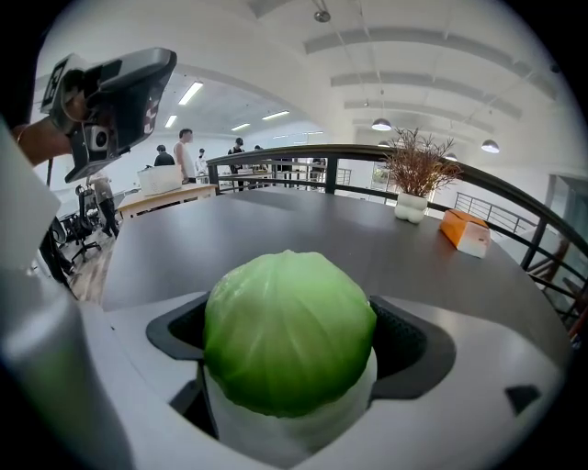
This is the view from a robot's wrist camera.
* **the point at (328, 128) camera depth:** 3.728 m.
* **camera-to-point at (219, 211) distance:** 0.398 m.
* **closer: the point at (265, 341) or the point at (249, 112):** The point at (265, 341).
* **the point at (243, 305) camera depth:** 0.083 m.
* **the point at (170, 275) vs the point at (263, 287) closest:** The point at (263, 287).
